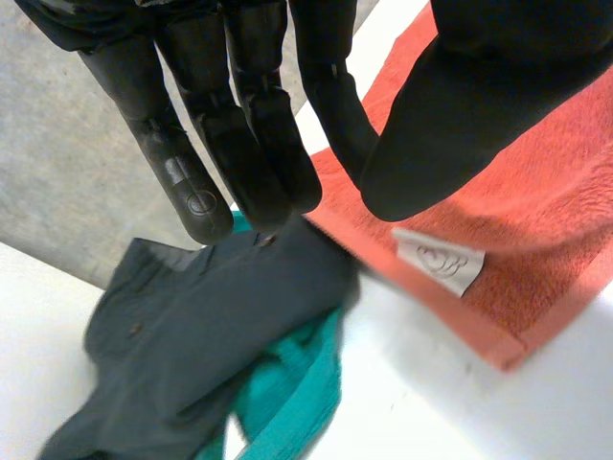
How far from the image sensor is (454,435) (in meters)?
0.174

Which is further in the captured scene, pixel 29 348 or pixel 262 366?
pixel 29 348

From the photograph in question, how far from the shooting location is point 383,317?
0.249 meters

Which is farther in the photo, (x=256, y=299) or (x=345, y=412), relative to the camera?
(x=256, y=299)

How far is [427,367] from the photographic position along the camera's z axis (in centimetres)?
20.3

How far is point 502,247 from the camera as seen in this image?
206 mm

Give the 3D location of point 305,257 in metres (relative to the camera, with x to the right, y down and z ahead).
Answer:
(-0.002, 0.018, 0.285)

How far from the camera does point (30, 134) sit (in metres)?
0.588

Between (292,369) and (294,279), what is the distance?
0.202 ft

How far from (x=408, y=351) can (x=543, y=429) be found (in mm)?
78

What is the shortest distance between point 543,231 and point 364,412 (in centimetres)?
14.1

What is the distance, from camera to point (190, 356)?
0.258m

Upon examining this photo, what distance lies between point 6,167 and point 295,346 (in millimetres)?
604

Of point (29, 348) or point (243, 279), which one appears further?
point (29, 348)

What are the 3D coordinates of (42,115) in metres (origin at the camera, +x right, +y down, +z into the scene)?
(-0.417, -0.186, 0.587)

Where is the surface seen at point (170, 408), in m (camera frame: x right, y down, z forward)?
(-0.090, 0.116, 0.247)

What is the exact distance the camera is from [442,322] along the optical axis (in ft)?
0.693

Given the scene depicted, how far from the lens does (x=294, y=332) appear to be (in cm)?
26.3

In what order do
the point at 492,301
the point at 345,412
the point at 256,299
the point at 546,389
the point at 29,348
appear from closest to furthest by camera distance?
the point at 546,389, the point at 492,301, the point at 345,412, the point at 256,299, the point at 29,348

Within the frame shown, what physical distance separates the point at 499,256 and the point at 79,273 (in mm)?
698

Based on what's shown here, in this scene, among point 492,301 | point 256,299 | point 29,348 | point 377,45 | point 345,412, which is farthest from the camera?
point 377,45

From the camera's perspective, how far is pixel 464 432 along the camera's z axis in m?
0.171

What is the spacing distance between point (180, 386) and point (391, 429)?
0.457 ft
